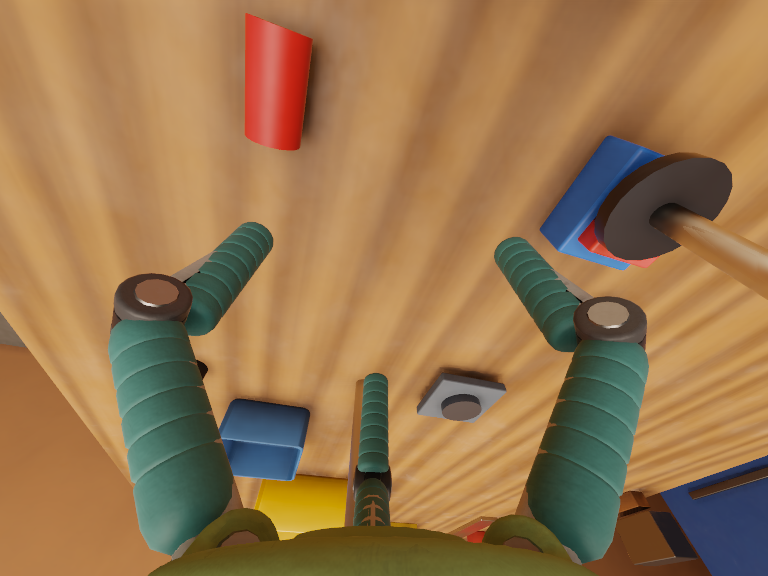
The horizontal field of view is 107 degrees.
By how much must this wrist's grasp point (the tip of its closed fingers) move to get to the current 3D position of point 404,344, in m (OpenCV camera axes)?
(0.020, 0.047, 0.134)

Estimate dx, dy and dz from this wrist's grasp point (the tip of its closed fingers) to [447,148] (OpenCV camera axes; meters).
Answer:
(0.036, -0.083, 0.028)

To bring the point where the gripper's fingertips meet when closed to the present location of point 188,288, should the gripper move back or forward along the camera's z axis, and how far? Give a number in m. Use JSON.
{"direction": "back", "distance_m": 0.060}

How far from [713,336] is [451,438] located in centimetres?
29.4

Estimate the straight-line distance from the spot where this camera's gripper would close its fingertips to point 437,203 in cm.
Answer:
8.3

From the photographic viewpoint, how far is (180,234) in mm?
191

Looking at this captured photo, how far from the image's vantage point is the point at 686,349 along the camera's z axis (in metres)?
0.270

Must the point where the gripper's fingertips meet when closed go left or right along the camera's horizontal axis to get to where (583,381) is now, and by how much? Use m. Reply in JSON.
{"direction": "right", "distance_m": 0.044}

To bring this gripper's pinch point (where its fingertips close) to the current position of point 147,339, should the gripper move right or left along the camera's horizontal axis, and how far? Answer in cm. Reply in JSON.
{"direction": "left", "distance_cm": 4.7}

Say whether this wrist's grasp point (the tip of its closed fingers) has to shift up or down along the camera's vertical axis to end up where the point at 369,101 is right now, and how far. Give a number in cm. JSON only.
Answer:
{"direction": "up", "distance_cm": 10.0}

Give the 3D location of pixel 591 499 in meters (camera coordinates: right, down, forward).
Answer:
(0.035, 0.035, 0.048)

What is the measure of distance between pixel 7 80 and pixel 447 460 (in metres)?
0.551

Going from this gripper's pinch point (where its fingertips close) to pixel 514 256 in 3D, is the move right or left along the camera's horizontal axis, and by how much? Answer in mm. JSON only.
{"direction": "right", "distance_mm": 47}

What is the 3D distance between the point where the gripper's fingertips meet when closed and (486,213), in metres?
0.100

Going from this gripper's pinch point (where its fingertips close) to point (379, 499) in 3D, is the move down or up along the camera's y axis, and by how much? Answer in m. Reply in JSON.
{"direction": "down", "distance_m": 0.076}

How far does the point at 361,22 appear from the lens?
0.125 m

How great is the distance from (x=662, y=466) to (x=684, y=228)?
1.853ft

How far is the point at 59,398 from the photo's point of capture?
4.827ft

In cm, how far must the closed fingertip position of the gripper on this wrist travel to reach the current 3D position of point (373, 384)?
5.2

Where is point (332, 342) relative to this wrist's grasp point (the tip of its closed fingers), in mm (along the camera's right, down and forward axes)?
(-46, 45, 132)
